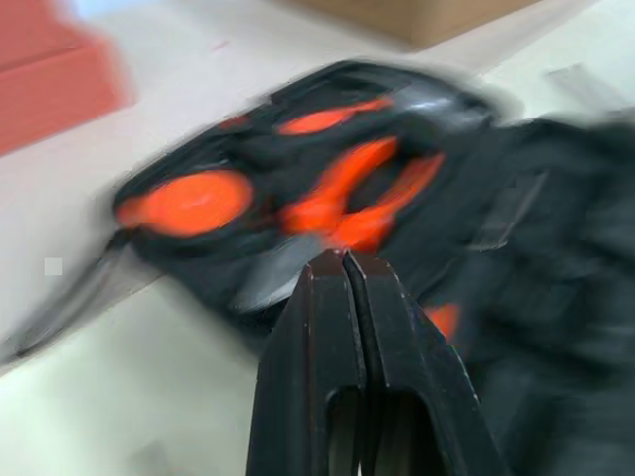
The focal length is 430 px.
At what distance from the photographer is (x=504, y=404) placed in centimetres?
14.7

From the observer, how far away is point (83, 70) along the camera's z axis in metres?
0.28

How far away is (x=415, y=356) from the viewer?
0.06m

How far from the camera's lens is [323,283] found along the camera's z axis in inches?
2.93

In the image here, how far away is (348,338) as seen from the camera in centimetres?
6.5

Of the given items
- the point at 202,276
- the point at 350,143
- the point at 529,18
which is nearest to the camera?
the point at 202,276

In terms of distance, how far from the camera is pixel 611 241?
0.19 meters

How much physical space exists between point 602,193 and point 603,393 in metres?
0.11

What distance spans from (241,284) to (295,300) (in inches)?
3.91

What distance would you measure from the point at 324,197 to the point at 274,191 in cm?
2.4

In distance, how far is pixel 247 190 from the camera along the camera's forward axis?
0.20 m

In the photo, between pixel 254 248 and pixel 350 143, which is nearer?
pixel 254 248

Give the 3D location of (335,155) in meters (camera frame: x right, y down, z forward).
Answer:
(0.009, -0.043, 0.226)

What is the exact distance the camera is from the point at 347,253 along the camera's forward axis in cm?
8.6

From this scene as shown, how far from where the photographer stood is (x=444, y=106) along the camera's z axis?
27.0cm

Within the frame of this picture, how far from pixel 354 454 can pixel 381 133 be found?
0.20 metres

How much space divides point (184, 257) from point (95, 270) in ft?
0.20

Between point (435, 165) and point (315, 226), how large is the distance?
75mm

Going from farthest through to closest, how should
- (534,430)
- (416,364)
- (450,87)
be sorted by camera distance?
(450,87), (534,430), (416,364)

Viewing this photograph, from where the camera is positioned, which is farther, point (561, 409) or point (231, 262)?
point (231, 262)

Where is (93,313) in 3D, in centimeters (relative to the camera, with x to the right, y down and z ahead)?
(-10.2, 3.5, 19.3)

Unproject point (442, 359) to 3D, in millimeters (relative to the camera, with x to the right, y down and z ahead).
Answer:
(18, 18, 64)

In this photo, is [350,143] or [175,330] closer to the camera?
[175,330]
